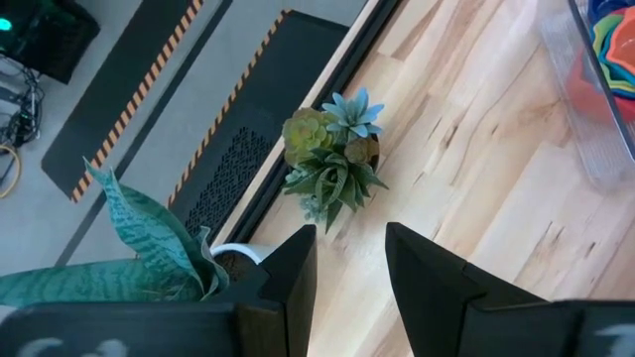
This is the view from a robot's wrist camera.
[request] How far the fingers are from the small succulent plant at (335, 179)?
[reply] about 18.4 cm
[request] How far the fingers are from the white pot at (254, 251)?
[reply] about 24.6 cm
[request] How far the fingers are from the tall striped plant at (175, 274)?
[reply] about 22.6 cm
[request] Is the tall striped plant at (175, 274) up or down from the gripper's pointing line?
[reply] down
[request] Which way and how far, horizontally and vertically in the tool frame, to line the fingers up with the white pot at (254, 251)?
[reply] left: 8.0 cm and down: 12.8 cm
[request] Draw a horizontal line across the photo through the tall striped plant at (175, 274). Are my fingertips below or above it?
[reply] above
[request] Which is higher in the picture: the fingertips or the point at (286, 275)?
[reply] the fingertips
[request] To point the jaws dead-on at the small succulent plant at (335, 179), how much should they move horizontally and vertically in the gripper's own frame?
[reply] right: 0.3 cm and down: 4.3 cm
